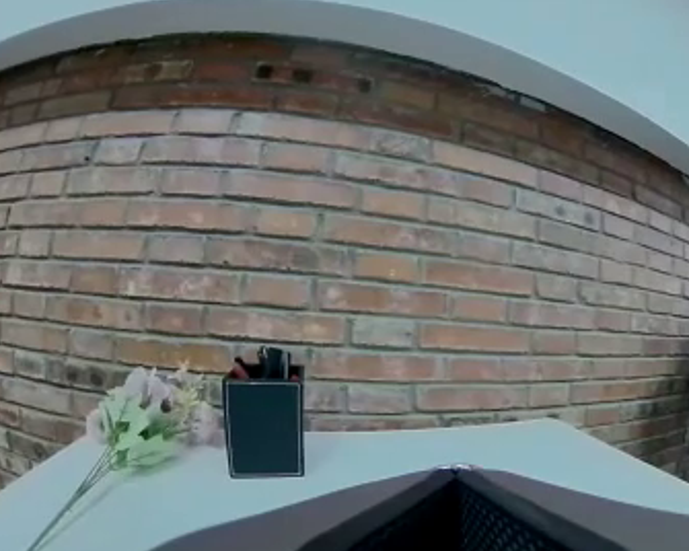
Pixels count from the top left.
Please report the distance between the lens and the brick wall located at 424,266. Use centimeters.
57.7 cm
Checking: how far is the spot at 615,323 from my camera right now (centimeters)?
55.7 cm
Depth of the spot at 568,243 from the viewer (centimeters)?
57.8 cm
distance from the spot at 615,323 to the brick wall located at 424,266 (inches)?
20.4 in
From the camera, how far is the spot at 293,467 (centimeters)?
35.1 cm
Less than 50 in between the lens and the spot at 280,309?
yes
